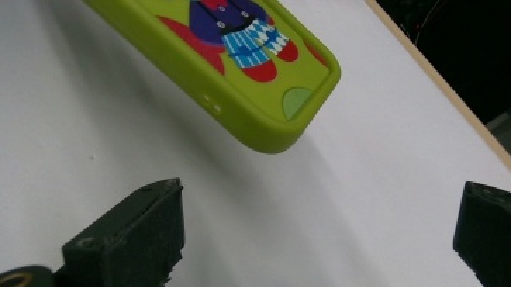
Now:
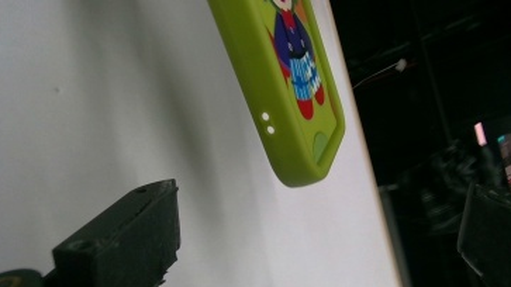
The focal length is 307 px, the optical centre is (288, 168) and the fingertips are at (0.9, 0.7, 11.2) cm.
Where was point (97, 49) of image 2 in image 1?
[112, 114]
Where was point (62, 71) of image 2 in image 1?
[91, 142]
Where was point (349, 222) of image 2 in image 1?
[444, 165]
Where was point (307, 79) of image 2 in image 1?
[260, 44]
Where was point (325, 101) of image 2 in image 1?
[302, 55]
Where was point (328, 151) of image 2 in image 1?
[311, 102]
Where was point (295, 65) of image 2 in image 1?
[233, 38]
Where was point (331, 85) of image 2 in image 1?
[308, 36]
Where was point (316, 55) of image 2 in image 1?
[274, 17]
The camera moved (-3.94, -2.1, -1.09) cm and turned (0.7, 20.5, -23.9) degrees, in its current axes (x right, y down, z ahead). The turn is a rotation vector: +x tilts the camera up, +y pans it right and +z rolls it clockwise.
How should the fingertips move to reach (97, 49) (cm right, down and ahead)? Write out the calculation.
In image 1: (112, 114)
Lens distortion: small
With the camera's turn undone = (112, 114) rotated by (-0.7, -20.5, 23.9) degrees = (-20, -14)
Disparity in x = -20 − 97 = -117 px
Pixels from centre = -20 − 288 = -308 px
Depth = (focal length × move right − pixels from centre × move ahead) ÷ disparity = (307 × (-3.94) − (-308) × (-1.09)) ÷ (-117) = (-1209.58 − 335.72) ÷ (-117) = -1545.3 ÷ (-117) = 13.2 cm
Right of the camera = (x − centre x) × depth ÷ focal length = (97 − 288) × 13.2 ÷ 307 = -8.2 cm
Down from the camera = (y − centre y) × depth ÷ focal length = (49 − 168) × 13.2 ÷ 307 = -5.1 cm
From the fingertips = (right, down, depth) − fingertips = (-8.2, -5.1, 13.2) − (0.9, 0.7, 11.2) = (-9.1, -5.8, 2.0) cm
If I closed now, would that point be between the fingertips? no
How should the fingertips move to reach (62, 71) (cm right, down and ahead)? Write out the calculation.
In image 1: (91, 142)
Lens distortion: small
With the camera's turn undone = (91, 142) rotated by (-0.7, -20.5, 23.9) degrees = (-73, 2)
Disparity in x = -73 − 62 = -135 px
Pixels from centre = -73 − 288 = -361 px
Depth = (focal length × move right − pixels from centre × move ahead) ÷ disparity = (307 × (-3.94) − (-361) × (-1.09)) ÷ (-135) = (-1209.58 − 393.49) ÷ (-135) = -1603.07 ÷ (-135) = 11.9 cm
Right of the camera = (x − centre x) × depth ÷ focal length = (62 − 288) × 11.9 ÷ 307 = -8.8 cm
Down from the camera = (y − centre y) × depth ÷ focal length = (71 − 168) × 11.9 ÷ 307 = -3.8 cm
From the fingertips = (right, down, depth) − fingertips = (-8.8, -3.8, 11.9) − (0.9, 0.7, 11.2) = (-9.7, -4.5, 0.7) cm
If I closed now, would that point be between the fingertips? no
